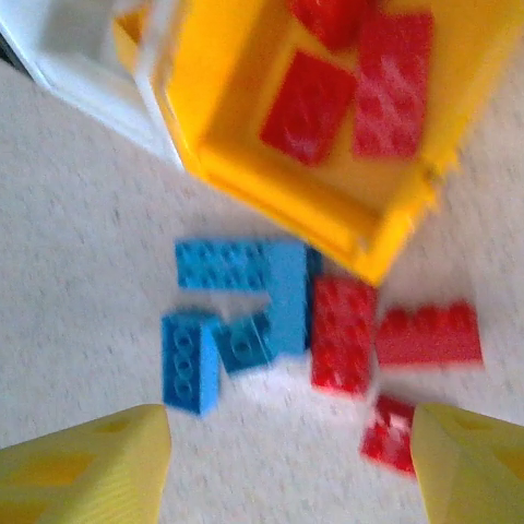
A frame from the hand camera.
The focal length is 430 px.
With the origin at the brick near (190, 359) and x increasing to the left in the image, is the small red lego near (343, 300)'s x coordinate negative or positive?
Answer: negative
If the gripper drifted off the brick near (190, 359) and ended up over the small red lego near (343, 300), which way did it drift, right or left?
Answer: right
